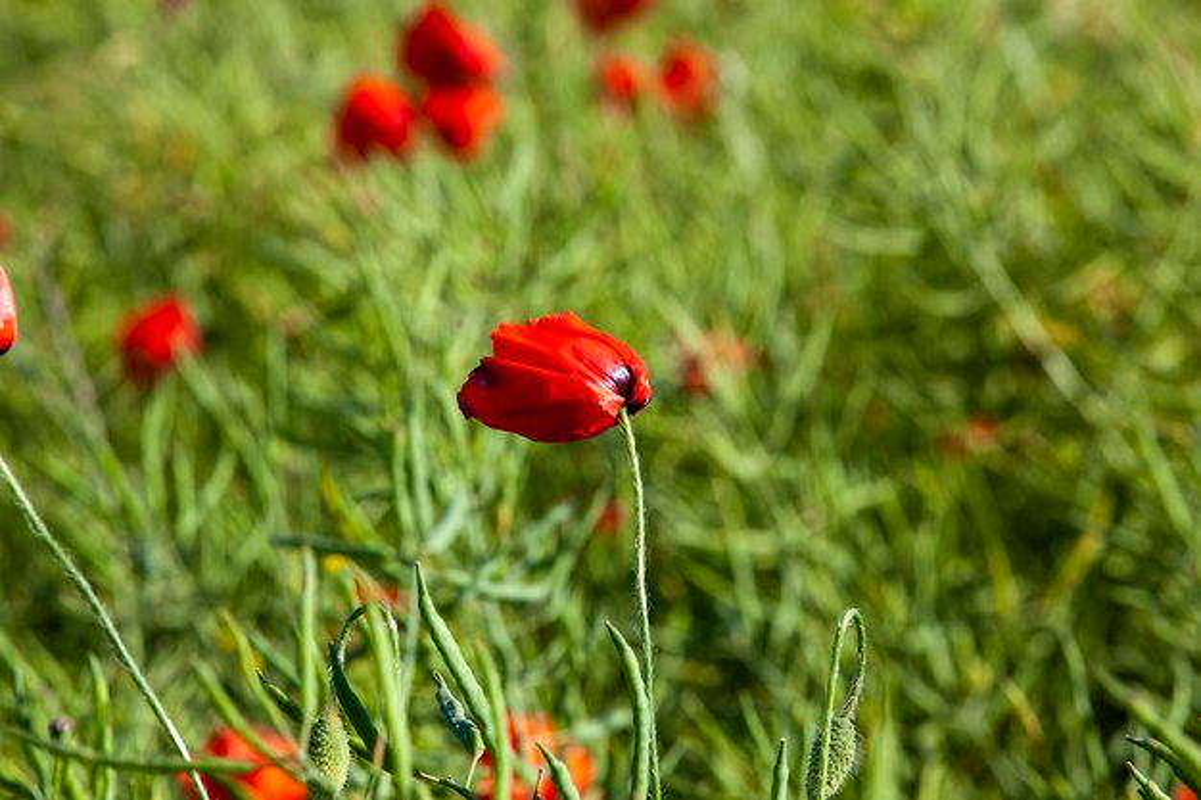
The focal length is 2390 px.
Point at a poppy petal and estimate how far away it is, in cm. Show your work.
Location: (538, 401)
Endpoints: (459, 390), (616, 417)
Span in pixels = sqrt((616 - 459)**2 + (417 - 390)**2) = 159 px
Physical span ~ 4.2 cm
Depth = focal length * physical span / span in pixels = 2390 * 4.2 / 159 = 63.1 cm
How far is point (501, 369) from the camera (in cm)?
63.3
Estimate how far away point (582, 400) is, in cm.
62.2
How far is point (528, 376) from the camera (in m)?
0.631
